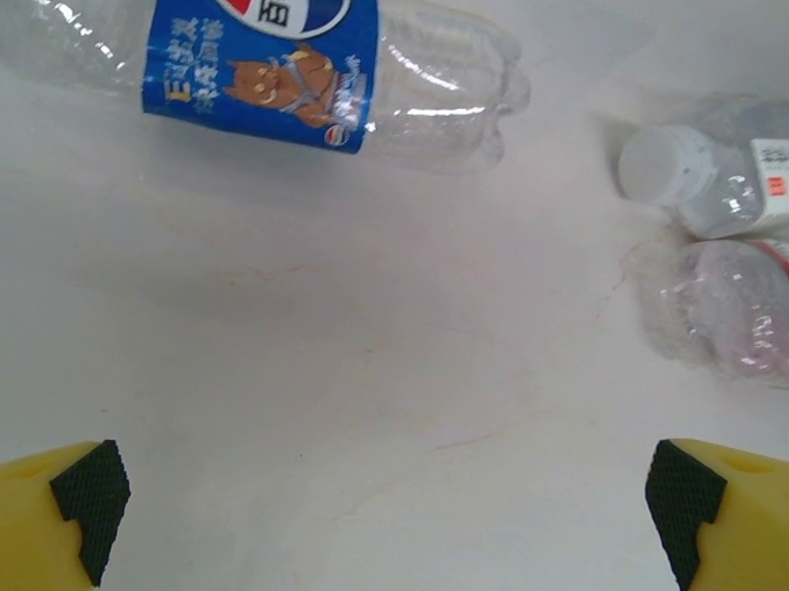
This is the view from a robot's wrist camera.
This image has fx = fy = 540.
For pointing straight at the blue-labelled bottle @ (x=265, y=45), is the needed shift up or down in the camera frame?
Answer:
up
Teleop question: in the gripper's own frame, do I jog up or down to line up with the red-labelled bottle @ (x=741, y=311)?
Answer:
down
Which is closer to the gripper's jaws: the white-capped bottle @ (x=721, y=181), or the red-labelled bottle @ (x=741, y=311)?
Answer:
red-labelled bottle
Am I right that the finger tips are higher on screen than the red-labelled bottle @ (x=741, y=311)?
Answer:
no
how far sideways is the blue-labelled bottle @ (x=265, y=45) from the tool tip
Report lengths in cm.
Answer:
left: 3.9
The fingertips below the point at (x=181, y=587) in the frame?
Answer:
no
